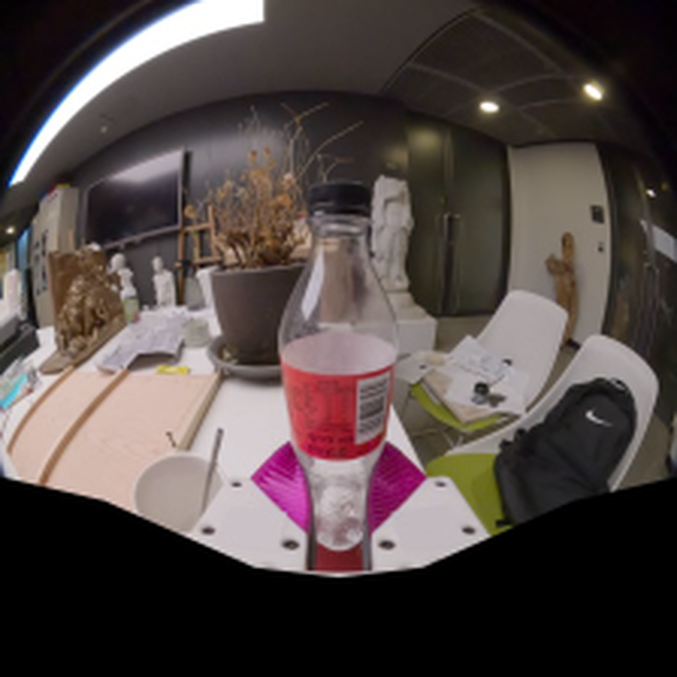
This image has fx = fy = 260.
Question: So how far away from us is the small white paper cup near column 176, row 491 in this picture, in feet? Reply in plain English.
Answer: About 0.6 feet from the camera.

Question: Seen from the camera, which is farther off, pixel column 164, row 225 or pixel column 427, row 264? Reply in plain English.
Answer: Pixel column 427, row 264 is further.

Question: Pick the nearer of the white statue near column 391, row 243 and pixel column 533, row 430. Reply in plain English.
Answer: It's pixel column 533, row 430.

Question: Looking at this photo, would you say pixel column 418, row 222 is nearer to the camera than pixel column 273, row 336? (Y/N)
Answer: N

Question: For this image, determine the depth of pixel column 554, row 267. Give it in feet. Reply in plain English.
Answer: It's roughly 7.3 feet from the lens.

